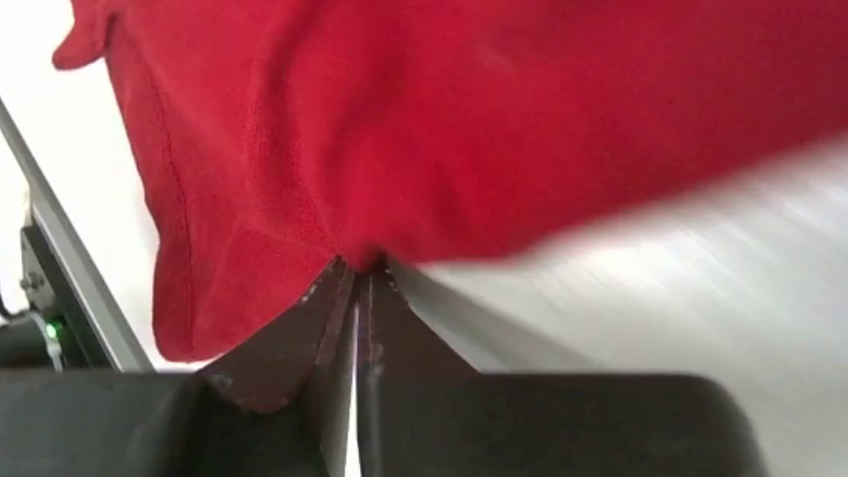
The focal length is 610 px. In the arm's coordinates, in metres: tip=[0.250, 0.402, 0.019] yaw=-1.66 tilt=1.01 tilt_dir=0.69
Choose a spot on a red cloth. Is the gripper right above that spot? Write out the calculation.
Red cloth: at (418, 44)
Going straight down, the gripper lands at: (366, 275)
Error right in the picture ≈ 0.019 m
Error up in the picture ≈ 0.055 m
Picture right, in the arm's axes = (cos(yaw), sin(yaw)) = (cos(-1.66), sin(-1.66)) = (-0.089, -0.996)
Picture up, in the arm's axes = (-sin(yaw), cos(yaw)) = (0.996, -0.089)
Move = error right * picture right + error up * picture up = 0.019 * (-0.089, -0.996) + 0.055 * (0.996, -0.089) = (0.053, -0.024) m
Target = tip + move = (0.250, 0.402) + (0.053, -0.024) = (0.303, 0.378) m
Length of the move = sqrt(0.053^2 + (-0.024)^2) = 0.058 m
Lined up (within 0.02 m)? 0.058 >= 0.02, so no
